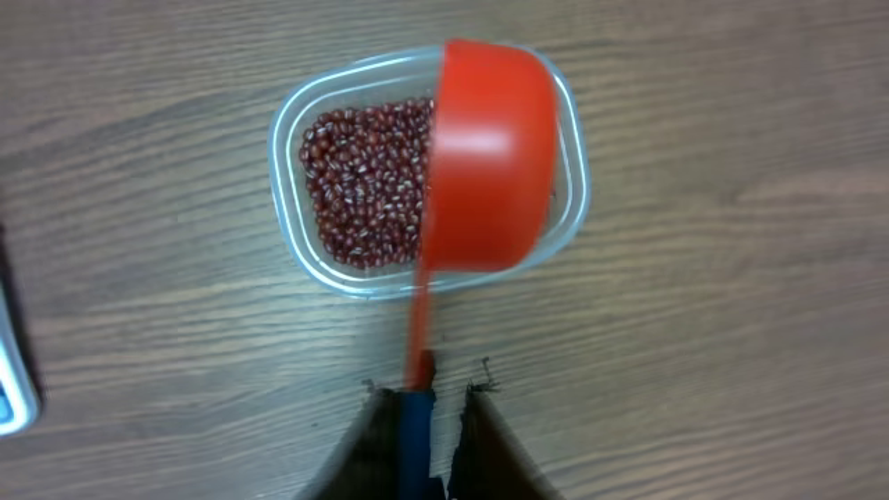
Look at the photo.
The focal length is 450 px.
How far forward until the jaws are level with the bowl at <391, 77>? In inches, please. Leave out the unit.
6.8
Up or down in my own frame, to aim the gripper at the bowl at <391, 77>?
up
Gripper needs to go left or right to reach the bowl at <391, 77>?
left
